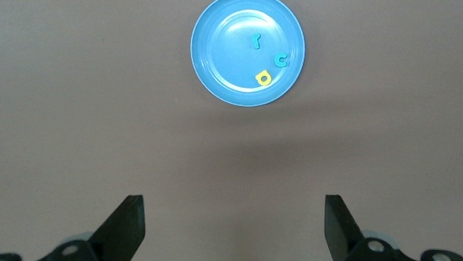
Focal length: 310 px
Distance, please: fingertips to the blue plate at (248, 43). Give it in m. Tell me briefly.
0.403 meters away.
